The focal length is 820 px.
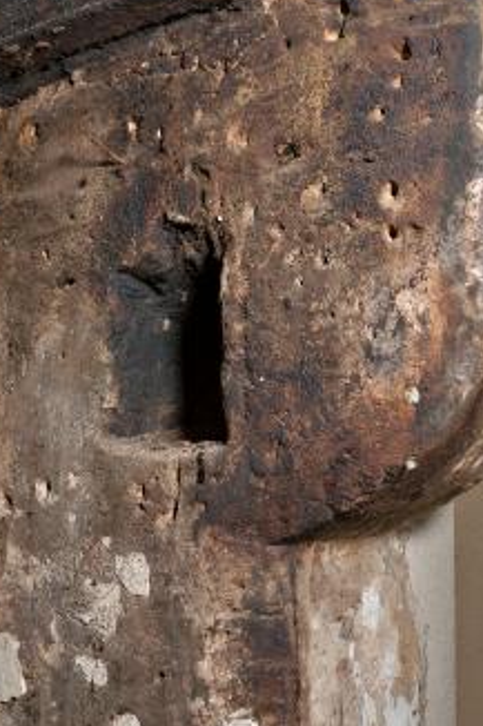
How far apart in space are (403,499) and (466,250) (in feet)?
0.79

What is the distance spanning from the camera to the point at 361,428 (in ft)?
2.47

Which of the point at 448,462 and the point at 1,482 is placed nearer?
the point at 448,462

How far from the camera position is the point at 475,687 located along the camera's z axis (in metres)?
2.46

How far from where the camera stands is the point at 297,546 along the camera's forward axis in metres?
0.80

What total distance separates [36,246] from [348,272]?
40cm

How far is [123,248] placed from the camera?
92 cm

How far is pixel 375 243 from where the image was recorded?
772mm

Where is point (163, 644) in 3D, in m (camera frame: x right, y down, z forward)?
(-0.08, 0.29, 0.82)

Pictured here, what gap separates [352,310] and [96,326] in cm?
31

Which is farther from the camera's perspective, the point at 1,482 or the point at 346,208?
the point at 1,482

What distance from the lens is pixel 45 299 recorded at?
0.96m

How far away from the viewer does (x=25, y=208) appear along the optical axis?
1.00 m

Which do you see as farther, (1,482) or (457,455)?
(1,482)

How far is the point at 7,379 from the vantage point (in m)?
0.97

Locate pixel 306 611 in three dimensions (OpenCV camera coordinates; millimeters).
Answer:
(65, 250, 798)

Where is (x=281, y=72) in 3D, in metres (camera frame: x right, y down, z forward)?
(0.04, -0.28, 0.85)

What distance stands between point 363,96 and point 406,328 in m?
0.22

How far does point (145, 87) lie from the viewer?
93 cm

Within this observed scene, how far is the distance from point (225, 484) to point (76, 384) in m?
0.23

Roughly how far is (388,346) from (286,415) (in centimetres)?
11
